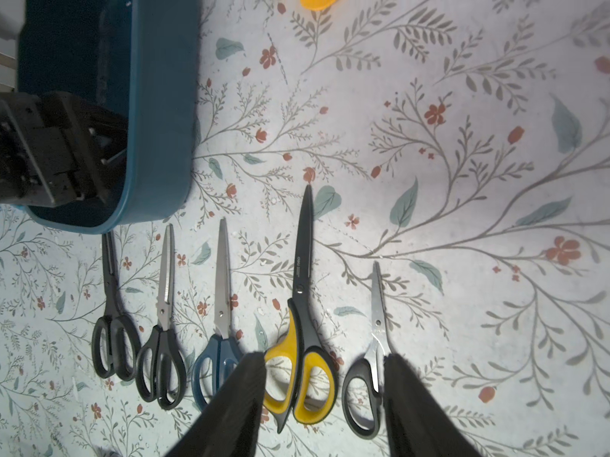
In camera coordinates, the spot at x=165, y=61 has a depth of 20.9cm.
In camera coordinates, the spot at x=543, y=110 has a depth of 14.0cm.
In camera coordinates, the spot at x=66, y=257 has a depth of 35.6cm.
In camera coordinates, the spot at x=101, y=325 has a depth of 31.0cm.
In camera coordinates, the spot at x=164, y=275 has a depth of 27.4cm.
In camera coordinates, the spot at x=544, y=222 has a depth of 14.2cm.
